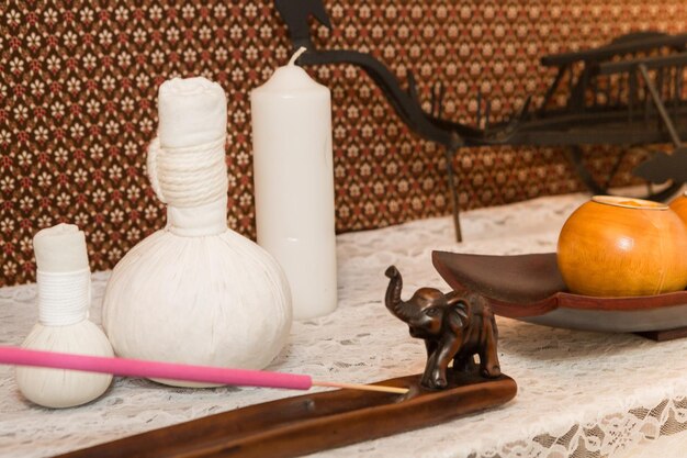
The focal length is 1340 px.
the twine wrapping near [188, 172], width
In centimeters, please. roughly 4.2 cm
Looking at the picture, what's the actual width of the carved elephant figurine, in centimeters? roughly 5.4 cm
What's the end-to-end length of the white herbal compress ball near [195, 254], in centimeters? roughly 16.4 cm
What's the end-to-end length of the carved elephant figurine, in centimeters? roughly 7.7 cm
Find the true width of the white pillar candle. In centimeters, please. roughly 5.0 cm
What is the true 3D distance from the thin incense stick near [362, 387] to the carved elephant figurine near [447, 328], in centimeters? roughly 5.5 cm
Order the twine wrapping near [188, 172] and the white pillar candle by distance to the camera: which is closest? the twine wrapping
